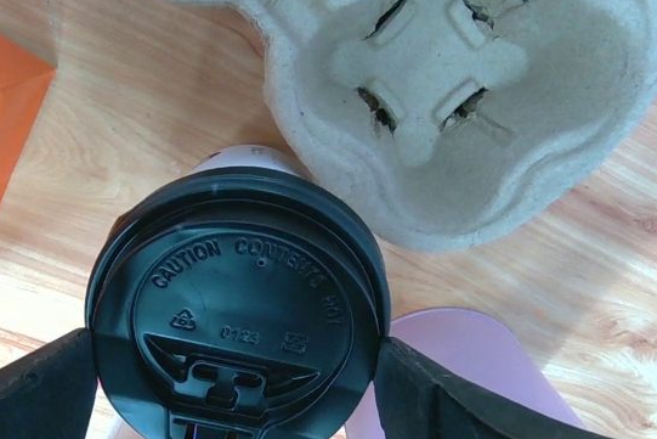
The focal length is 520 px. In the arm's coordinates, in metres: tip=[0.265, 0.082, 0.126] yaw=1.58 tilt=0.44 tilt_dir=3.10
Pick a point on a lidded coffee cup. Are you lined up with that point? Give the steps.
Lidded coffee cup: pixel (237, 311)
Spot straight below the gripper: (233, 342)
Offset right in the picture ~ 0.001 m
Offset up in the picture ~ 0.015 m
Picture right, in the arm's axes = (cos(yaw), sin(yaw)) = (cos(1.58), sin(1.58)) = (-0.009, 1.000)
Picture up, in the arm's axes = (-sin(yaw), cos(yaw)) = (-1.000, -0.009)
Move = offset right * picture right + offset up * picture up = 0.001 * (-0.009, 1.000) + 0.015 * (-1.000, -0.009) = (-0.015, 0.001) m
New position = tip + move = (0.265, 0.082) + (-0.015, 0.001) = (0.250, 0.083) m
Distance to move = sqrt((-0.015)**2 + 0.001**2) = 0.015 m
Lined up (within 0.02 m)? 0.015 < 0.02, so yes
